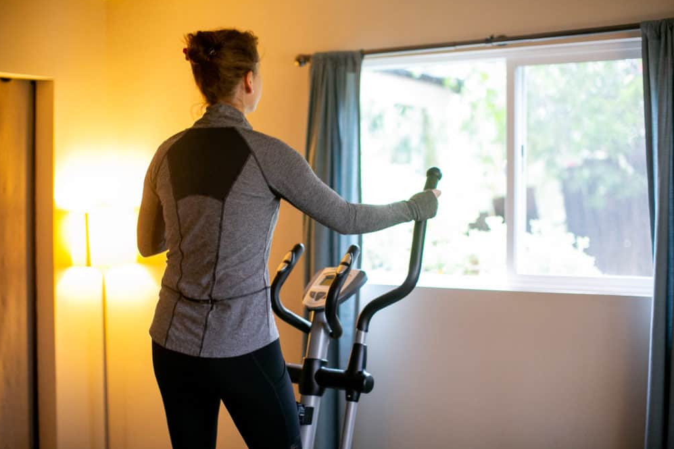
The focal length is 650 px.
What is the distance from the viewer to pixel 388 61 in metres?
3.21

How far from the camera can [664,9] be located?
2.59 metres

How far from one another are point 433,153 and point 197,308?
1943mm

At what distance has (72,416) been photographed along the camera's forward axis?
142 inches

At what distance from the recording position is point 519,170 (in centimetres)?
301

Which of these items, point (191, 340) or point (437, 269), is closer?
point (191, 340)

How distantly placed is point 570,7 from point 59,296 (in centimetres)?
289

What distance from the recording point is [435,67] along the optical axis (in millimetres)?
3189

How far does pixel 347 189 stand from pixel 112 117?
5.33ft

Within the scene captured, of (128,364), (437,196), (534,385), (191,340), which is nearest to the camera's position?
(191,340)

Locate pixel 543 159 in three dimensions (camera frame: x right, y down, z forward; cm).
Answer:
(95, -30, 300)

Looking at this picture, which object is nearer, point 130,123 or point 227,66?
point 227,66

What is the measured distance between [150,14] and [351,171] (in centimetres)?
160

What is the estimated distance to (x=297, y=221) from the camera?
3389mm

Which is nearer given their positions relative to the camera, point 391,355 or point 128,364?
point 391,355

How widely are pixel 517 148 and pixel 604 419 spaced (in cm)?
123

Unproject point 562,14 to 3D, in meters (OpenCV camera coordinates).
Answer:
(0.95, -0.89, 2.77)

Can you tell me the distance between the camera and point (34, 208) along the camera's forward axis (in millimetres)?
3592

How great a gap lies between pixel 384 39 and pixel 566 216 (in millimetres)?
1187

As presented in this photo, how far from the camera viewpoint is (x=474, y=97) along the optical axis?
10.3 ft

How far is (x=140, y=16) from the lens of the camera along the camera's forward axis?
12.3 ft

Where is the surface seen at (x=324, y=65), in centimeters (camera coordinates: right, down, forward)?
(-6, -76, 315)

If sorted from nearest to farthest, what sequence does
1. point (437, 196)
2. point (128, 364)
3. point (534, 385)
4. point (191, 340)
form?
point (191, 340) → point (437, 196) → point (534, 385) → point (128, 364)
